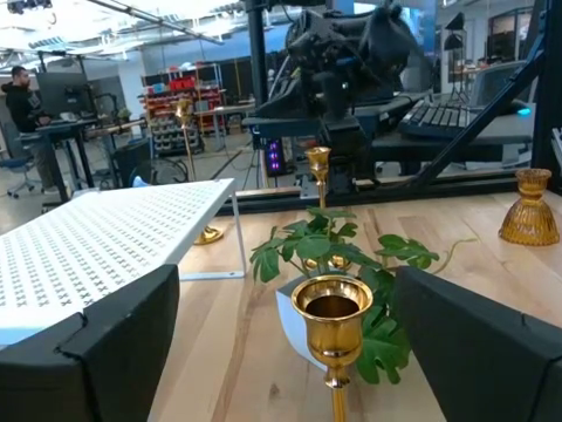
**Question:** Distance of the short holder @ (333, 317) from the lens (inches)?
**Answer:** 6.4 inches

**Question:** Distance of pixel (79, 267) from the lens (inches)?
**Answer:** 11.4 inches

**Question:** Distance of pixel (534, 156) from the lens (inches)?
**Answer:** 29.2 inches

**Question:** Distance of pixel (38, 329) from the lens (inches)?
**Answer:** 8.7 inches

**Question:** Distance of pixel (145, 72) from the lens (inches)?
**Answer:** 162.4 inches

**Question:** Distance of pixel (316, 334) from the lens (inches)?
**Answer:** 6.1 inches

